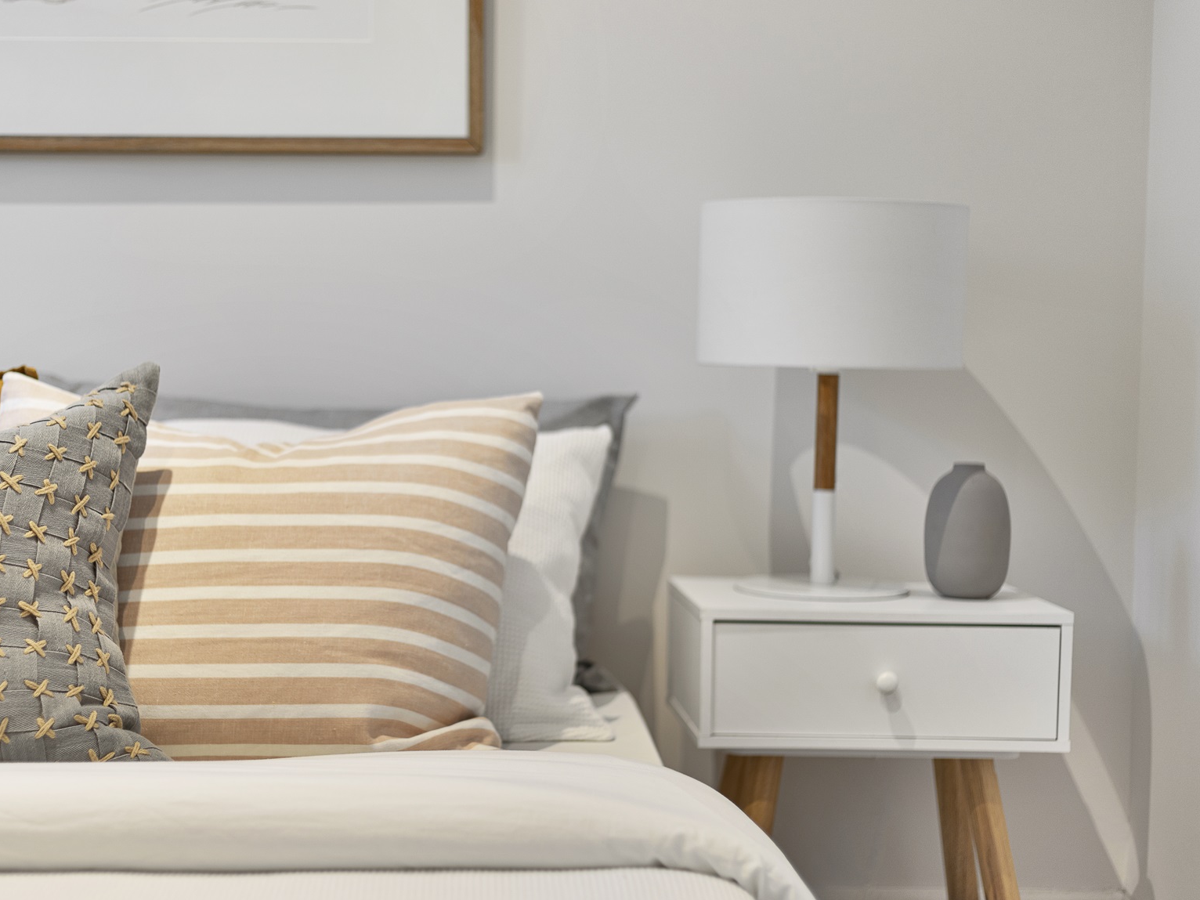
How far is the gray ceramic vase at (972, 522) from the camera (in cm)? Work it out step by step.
Endpoints: (966, 462), (966, 598)
Real size ≈ 19.9 cm
Size in the image = 598 - 462 = 136 px
Focal length ≈ 1150 px
Depth = focal length * real size / size in the image = 1150 * 19.9 / 136 = 168.3 cm
